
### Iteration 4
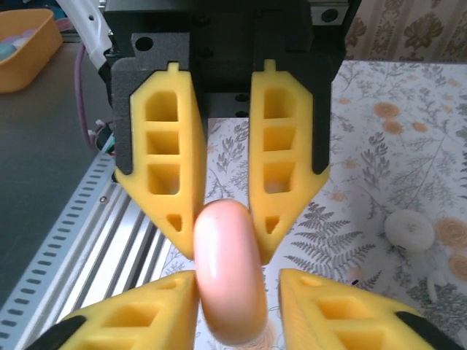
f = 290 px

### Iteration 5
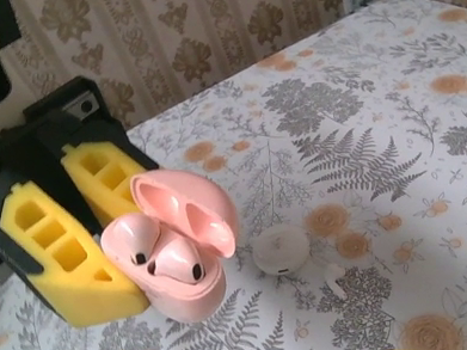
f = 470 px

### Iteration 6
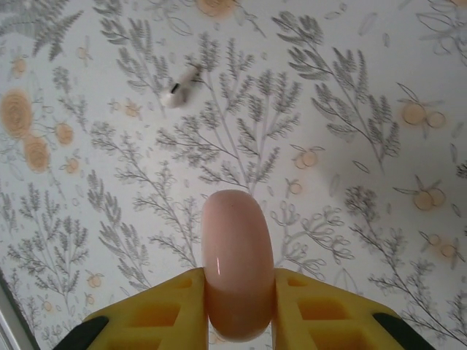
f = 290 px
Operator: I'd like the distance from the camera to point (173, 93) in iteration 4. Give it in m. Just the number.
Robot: 0.093
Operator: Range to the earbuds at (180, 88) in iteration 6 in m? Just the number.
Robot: 0.184
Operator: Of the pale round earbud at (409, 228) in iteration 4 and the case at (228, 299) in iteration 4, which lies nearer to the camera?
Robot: case
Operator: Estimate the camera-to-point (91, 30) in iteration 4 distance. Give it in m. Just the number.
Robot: 0.311
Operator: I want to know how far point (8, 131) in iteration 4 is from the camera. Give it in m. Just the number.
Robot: 0.500
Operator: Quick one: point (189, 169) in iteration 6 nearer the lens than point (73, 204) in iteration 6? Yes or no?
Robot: Yes.
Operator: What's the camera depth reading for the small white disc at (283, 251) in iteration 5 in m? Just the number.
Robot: 0.385
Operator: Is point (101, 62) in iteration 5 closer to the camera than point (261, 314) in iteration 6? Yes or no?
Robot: No.
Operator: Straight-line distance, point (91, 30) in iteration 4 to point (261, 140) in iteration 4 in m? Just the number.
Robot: 0.313
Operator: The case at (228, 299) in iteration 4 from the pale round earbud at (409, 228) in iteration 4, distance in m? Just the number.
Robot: 0.298
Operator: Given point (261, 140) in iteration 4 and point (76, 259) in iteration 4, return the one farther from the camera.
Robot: point (76, 259) in iteration 4
